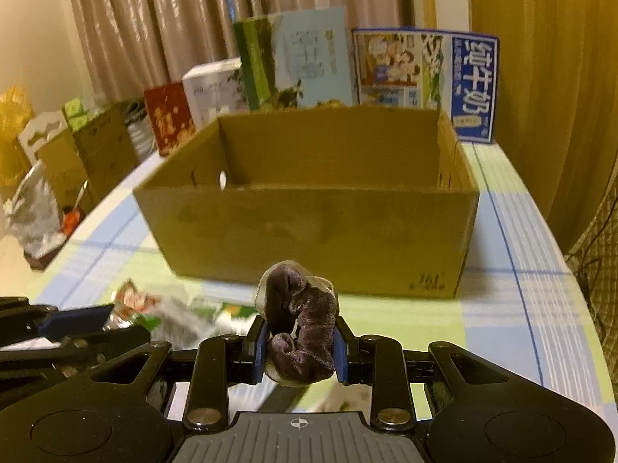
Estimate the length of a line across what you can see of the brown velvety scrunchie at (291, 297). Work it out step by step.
Actual span ≈ 5.1 cm
Opposite edges: (290, 261), (309, 383)
Apparent span = √((309 - 290)² + (383 - 261)²) = 123 px
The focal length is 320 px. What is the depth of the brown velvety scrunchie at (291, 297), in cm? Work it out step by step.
Depth = focal length · actual span / apparent span = 320 · 5.1 / 123 = 13.3 cm
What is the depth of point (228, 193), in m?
0.277
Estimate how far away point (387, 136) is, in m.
0.412
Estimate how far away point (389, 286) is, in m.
0.309
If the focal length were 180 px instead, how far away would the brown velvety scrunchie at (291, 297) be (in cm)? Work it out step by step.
Depth = focal length · actual span / apparent span = 180 · 5.1 / 123 = 7.5 cm
